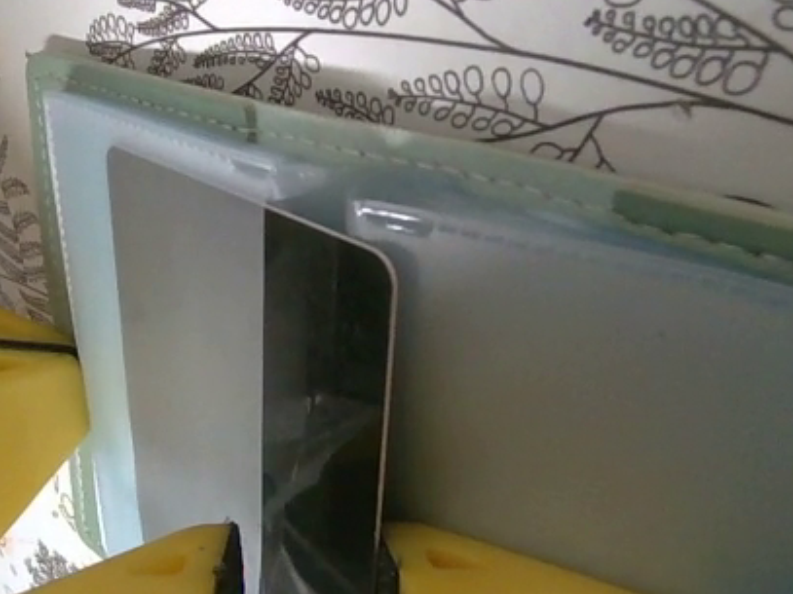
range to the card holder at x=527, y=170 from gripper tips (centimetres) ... 5.3
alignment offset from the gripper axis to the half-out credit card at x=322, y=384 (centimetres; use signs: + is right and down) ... (+0.2, -2.3)
